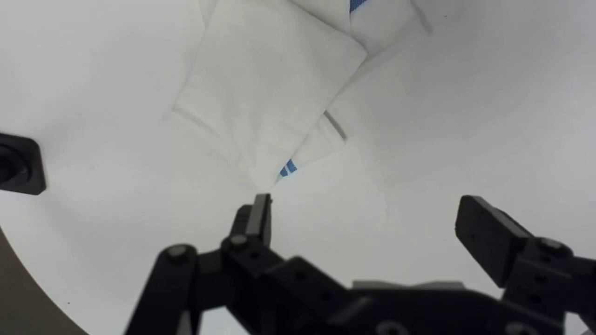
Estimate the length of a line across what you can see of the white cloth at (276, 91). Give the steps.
Actual size ≈ 14.2 cm
Edges: (202, 38), (317, 121)
Size in pixels = √((317 - 202)² + (121 - 38)²) = 142 px
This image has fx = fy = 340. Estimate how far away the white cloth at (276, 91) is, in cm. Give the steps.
Distance from the camera = focal length × actual size / size in pixels = 340 × 14.2 / 142 = 34.0 cm
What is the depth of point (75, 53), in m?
0.364
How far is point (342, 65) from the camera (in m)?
0.341
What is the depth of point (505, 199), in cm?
42.6
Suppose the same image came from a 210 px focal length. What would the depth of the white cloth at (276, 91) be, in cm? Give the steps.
Distance from the camera = focal length × actual size / size in pixels = 210 × 14.2 / 142 = 21.0 cm
